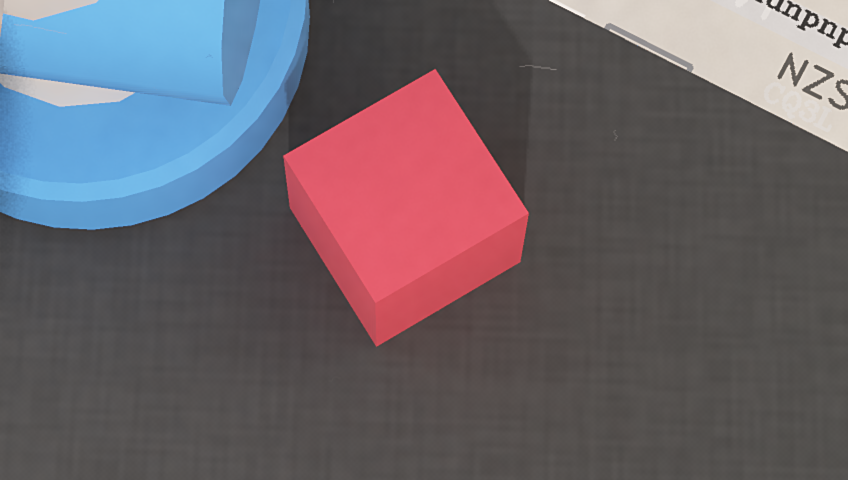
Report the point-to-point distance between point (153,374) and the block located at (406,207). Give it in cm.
9.3 centimeters or so.
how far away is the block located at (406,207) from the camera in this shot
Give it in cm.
That's 70.9 centimeters.
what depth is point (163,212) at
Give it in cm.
The depth is 75.0 centimeters.
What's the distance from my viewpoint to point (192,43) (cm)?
64.7 centimeters or so.
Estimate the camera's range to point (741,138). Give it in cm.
Roughly 76.7 centimeters from the viewpoint.
